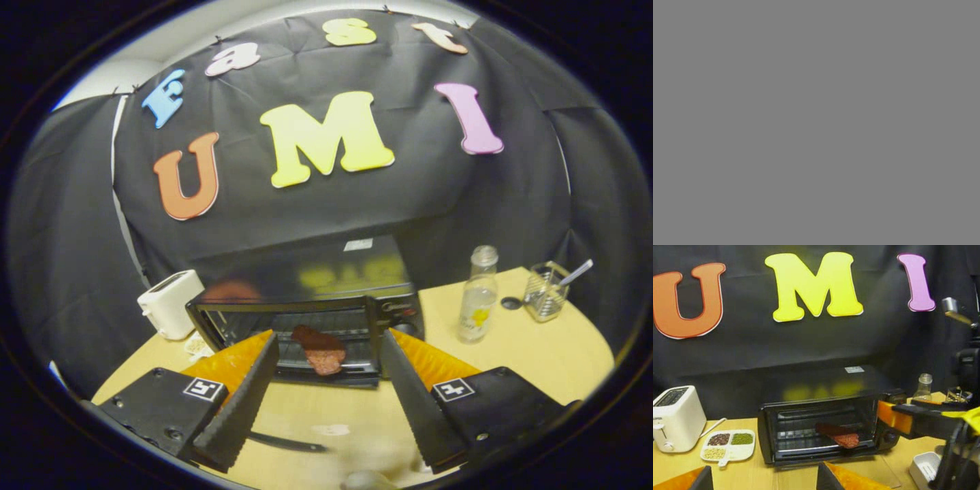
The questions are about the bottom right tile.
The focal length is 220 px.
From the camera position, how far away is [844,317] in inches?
30.21

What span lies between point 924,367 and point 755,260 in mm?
824

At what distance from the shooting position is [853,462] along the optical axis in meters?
0.480

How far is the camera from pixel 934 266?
777 millimetres

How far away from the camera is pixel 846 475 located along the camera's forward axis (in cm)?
12.3

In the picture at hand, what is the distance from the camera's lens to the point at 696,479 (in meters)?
0.102

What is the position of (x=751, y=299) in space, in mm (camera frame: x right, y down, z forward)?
(-207, -263, 685)

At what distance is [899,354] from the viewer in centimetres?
85.0

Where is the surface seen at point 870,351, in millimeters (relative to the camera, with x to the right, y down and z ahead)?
(209, -70, 817)

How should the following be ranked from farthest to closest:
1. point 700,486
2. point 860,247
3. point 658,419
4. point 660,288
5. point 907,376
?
point 907,376 > point 860,247 > point 660,288 > point 658,419 > point 700,486

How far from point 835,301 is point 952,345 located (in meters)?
0.618

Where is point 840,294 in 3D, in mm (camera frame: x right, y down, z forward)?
(96, -295, 748)

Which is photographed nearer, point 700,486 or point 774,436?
point 700,486

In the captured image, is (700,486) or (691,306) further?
(691,306)

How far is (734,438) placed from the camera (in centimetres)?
55.3

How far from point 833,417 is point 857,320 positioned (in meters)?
0.402

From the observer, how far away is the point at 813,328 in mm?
751

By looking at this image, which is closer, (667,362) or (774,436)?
(774,436)

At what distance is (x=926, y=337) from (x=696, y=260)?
94.8 centimetres

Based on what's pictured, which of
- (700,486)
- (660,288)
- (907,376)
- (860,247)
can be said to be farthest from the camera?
(907,376)

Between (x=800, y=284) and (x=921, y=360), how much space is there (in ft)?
1.975

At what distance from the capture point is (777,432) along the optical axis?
51.1 centimetres

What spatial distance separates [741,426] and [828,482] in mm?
598
